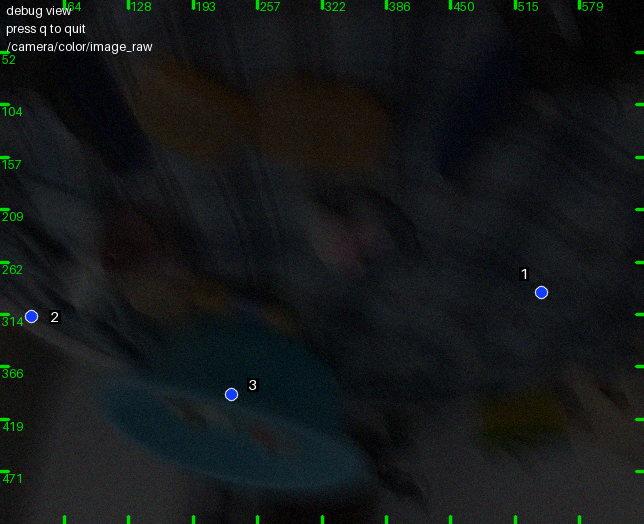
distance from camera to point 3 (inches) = 8.9
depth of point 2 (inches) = 14.0
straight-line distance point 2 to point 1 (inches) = 23.1
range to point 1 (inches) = 8.5
